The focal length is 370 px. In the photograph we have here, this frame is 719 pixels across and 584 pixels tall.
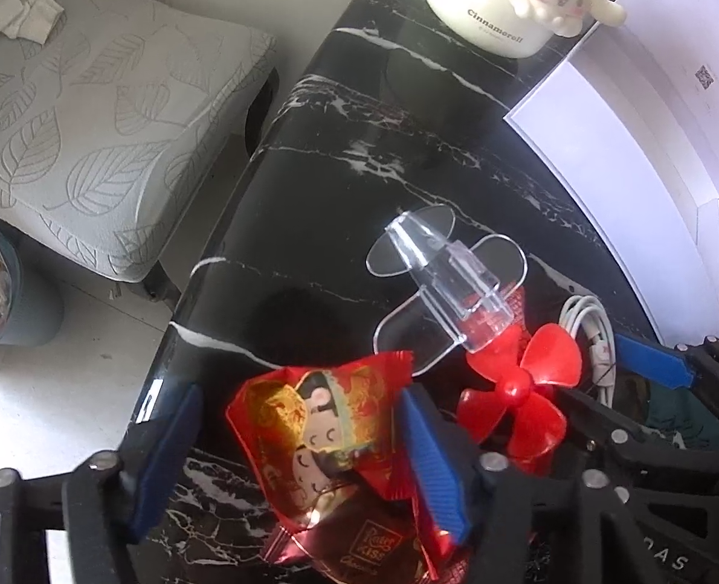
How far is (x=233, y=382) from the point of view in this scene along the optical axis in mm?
119

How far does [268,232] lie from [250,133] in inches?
28.98

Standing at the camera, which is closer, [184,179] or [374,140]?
[374,140]

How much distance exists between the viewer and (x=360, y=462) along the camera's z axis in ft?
0.331

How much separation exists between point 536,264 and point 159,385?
0.172 metres

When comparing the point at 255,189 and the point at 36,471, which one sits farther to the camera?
the point at 36,471

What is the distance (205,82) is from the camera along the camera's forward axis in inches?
17.53

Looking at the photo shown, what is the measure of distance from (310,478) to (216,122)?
19.37 inches

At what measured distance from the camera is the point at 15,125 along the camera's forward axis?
0.310 metres

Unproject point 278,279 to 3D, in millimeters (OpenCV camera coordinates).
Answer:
(-29, -4, 131)

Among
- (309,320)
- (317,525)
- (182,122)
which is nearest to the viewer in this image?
(317,525)

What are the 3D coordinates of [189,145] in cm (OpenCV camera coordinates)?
(-21.7, -19.4, 42.2)

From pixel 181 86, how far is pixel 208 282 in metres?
0.468

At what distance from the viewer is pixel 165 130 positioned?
0.411 m

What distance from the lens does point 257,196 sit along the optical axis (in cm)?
13.7

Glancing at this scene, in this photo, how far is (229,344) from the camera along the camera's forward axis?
12.1 cm

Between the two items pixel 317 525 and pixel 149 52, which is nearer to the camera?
pixel 317 525

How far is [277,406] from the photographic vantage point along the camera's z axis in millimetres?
97

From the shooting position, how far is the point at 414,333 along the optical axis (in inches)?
5.50

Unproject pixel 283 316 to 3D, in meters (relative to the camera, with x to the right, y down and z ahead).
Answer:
(-0.027, 0.009, 0.129)

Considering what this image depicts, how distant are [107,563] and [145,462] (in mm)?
31

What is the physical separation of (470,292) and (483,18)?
0.169 metres

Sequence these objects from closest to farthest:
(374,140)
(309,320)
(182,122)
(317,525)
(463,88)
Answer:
1. (317,525)
2. (309,320)
3. (374,140)
4. (463,88)
5. (182,122)
